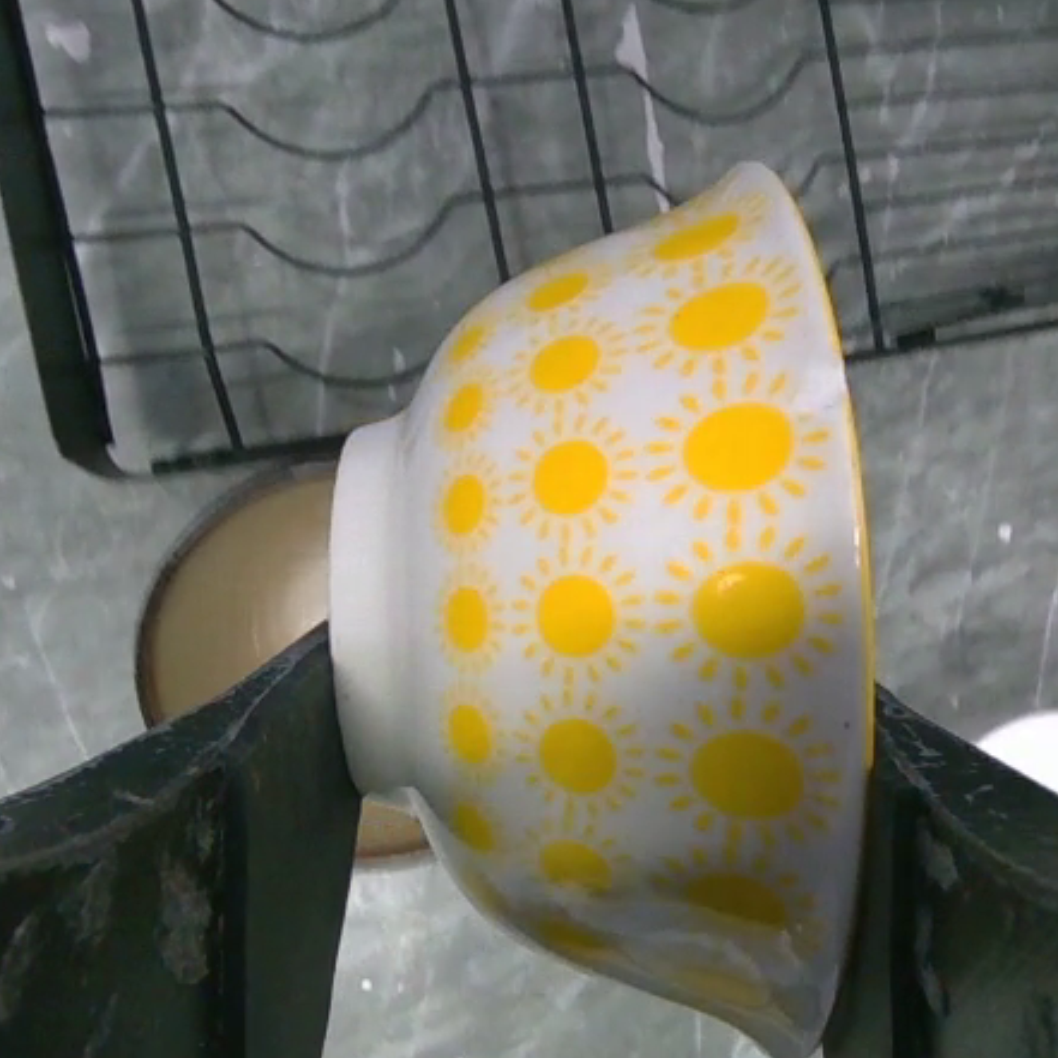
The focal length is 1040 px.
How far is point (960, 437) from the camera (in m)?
0.397
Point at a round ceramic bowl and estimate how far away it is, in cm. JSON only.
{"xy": [598, 574], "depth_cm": 10.1}
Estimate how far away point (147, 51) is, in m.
0.311
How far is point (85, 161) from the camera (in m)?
0.316
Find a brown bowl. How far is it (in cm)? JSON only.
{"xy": [238, 591], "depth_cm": 25.9}
